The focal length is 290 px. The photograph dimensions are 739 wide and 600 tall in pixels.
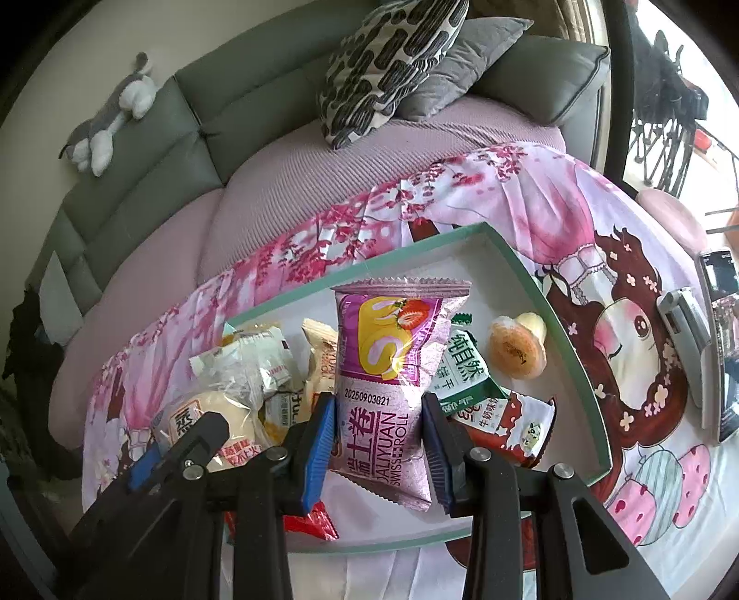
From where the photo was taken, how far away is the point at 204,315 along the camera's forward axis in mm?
356

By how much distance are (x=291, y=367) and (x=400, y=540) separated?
0.520 feet

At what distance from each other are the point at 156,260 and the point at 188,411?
712 millimetres

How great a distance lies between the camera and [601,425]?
0.128 meters

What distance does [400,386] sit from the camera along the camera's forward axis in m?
0.107

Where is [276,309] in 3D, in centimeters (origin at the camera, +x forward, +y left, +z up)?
(28.7, 10.3, 1.7)

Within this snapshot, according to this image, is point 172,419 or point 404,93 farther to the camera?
point 404,93

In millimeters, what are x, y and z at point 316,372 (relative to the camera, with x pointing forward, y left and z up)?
(192, 40, -32)

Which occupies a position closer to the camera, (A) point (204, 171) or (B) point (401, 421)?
(B) point (401, 421)

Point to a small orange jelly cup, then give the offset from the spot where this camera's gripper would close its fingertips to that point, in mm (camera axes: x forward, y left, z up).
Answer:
(515, 346), offset (44, -93, 23)

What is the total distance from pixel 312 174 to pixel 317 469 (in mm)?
486

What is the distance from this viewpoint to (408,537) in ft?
0.519

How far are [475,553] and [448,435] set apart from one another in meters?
0.045

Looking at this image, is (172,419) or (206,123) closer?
(172,419)

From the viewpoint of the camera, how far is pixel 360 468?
0.111 metres

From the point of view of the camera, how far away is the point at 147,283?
1.795 feet

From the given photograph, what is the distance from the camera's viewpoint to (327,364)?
0.633ft

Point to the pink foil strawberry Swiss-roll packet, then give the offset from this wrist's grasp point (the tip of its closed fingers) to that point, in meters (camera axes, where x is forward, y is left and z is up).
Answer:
(392, 369), offset (-0.022, -0.006, 0.020)

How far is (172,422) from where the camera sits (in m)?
0.131
